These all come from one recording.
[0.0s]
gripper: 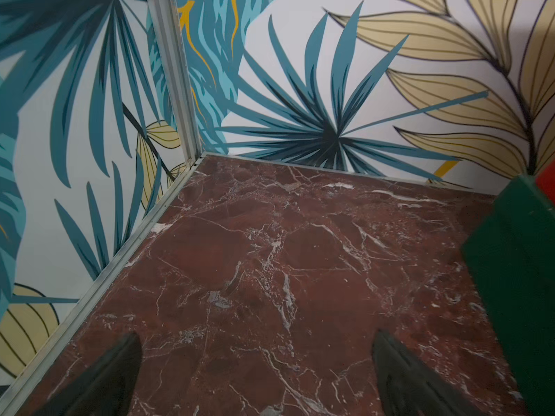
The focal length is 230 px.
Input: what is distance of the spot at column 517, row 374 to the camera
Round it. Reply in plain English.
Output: Its depth is about 0.25 m.
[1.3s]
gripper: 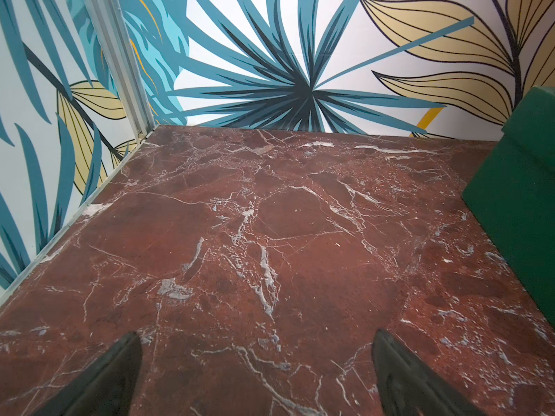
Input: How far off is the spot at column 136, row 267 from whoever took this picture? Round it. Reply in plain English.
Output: 0.21 m from the camera.
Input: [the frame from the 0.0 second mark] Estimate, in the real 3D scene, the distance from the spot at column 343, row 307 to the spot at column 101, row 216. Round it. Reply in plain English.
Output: I get 0.36 m.
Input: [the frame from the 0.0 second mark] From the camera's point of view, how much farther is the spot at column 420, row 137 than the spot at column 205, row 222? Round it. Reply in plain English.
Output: It's 0.09 m farther away.
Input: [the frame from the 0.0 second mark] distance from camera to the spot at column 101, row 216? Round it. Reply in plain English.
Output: 0.33 m.
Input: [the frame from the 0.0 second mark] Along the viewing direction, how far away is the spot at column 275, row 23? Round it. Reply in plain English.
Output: It's about 0.38 m away.
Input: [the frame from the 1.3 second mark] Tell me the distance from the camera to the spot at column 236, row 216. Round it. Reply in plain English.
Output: Around 0.26 m.
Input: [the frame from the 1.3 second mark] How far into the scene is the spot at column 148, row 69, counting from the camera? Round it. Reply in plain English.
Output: I'd estimate 0.39 m.
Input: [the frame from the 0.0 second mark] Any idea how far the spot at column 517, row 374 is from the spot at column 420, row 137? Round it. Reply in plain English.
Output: Approximately 0.34 m.
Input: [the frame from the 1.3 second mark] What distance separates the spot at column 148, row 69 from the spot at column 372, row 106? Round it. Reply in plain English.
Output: Best guess: 0.40 m.
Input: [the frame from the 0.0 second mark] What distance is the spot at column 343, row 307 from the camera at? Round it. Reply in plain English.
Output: 0.28 m.
